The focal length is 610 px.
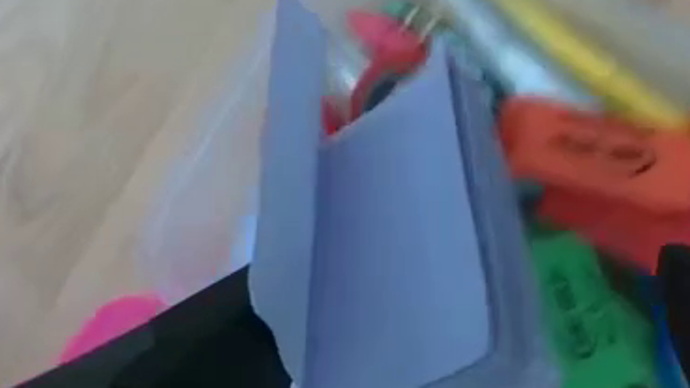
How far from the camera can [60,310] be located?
230 millimetres

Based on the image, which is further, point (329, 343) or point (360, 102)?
point (360, 102)

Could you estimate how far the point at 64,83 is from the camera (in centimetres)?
22.7

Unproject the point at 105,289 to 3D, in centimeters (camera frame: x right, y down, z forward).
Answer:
(-8.1, 3.3, 22.4)

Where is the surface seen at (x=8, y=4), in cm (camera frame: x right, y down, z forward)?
(-12.0, -6.9, 23.4)

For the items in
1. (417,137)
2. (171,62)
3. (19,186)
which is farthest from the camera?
(19,186)

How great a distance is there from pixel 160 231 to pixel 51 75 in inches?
2.74

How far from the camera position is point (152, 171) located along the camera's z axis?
0.711ft

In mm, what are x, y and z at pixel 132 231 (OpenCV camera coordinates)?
(-72, 13, 220)

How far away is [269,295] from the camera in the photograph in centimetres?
9.0

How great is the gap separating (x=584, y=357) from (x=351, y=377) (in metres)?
0.08

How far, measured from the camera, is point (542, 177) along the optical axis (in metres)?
0.14

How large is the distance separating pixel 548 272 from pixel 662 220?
0.03 metres

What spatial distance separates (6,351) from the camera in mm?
238

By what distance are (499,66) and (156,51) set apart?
0.392ft

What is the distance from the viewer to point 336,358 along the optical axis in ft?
0.33

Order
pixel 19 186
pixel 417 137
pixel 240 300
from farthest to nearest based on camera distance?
pixel 19 186 > pixel 417 137 > pixel 240 300

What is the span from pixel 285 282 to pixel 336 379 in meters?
0.02

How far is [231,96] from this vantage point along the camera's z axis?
0.21m

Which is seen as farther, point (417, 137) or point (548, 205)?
point (548, 205)

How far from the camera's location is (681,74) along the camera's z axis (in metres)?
0.16

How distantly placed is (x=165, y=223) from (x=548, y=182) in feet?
0.43

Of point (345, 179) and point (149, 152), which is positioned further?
point (149, 152)
